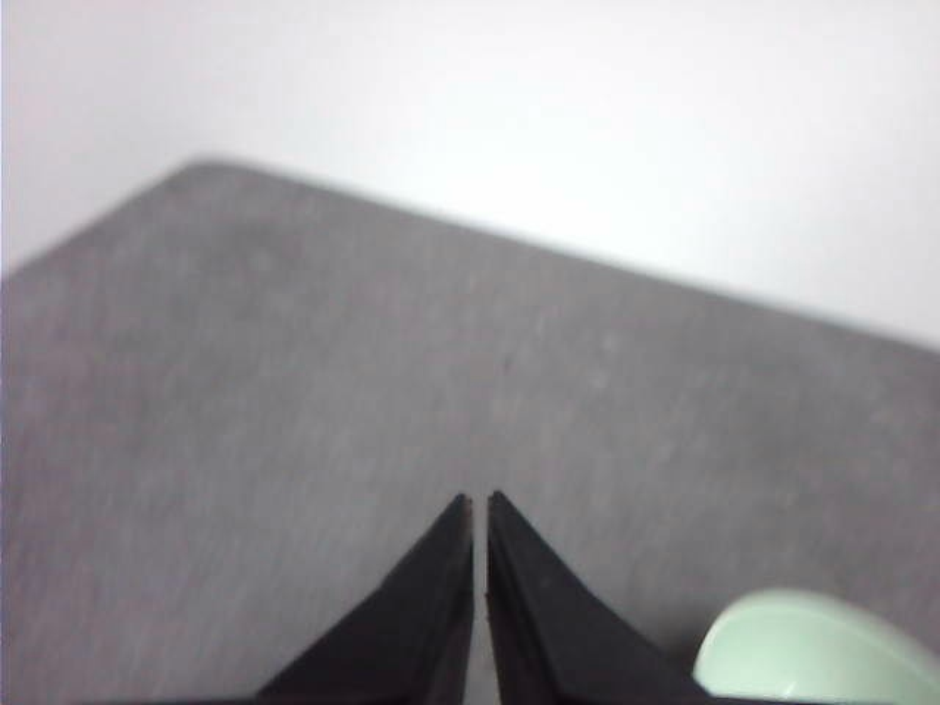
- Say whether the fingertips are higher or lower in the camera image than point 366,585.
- higher
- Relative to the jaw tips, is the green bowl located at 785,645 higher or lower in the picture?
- lower
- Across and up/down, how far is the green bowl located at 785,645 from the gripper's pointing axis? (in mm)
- right 134 mm / down 155 mm
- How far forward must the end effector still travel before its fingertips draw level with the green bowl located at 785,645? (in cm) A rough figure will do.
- around 13 cm
